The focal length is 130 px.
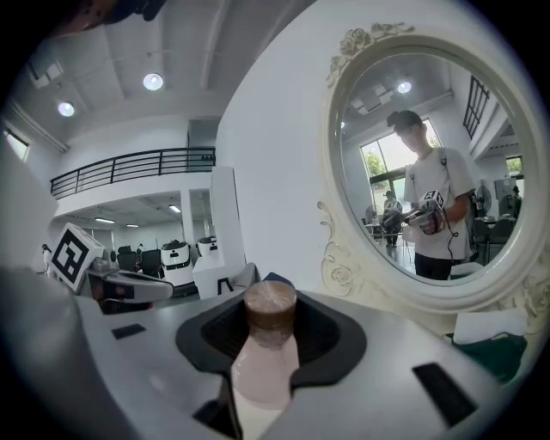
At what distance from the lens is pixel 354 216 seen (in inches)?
12.19

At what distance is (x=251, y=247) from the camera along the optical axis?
1.126 m

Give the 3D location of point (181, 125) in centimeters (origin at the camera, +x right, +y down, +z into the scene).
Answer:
(-274.0, -288.7, 274.8)

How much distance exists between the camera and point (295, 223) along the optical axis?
21.16 inches

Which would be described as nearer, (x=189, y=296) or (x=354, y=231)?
(x=354, y=231)

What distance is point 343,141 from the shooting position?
307mm

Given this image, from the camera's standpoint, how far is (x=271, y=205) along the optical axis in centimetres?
69.3

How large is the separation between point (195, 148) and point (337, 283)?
4039mm

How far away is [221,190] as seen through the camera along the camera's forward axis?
4.439 feet

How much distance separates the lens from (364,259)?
0.893 ft

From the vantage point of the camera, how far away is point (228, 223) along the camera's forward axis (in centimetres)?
135.4

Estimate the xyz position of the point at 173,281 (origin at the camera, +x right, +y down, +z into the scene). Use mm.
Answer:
(-1823, 1023, 1844)

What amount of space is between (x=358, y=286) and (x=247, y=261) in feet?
3.884

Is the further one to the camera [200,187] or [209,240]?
[200,187]

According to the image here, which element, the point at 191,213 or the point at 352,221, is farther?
the point at 191,213

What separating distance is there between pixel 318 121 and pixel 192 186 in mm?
3203

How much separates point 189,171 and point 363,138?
3599mm
